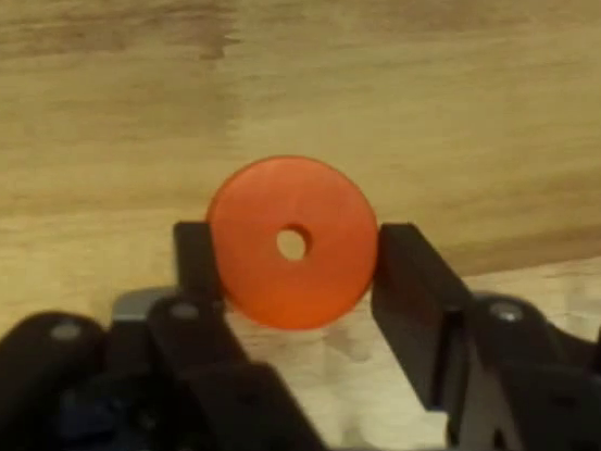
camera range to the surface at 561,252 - 10 inches.
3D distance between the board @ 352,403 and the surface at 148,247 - 3 inches.
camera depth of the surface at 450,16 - 10 inches.
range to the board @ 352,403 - 10 inches.
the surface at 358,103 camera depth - 10 inches.
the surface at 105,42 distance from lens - 9 inches.
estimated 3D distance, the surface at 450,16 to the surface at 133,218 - 5 inches.
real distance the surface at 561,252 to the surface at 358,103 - 3 inches.
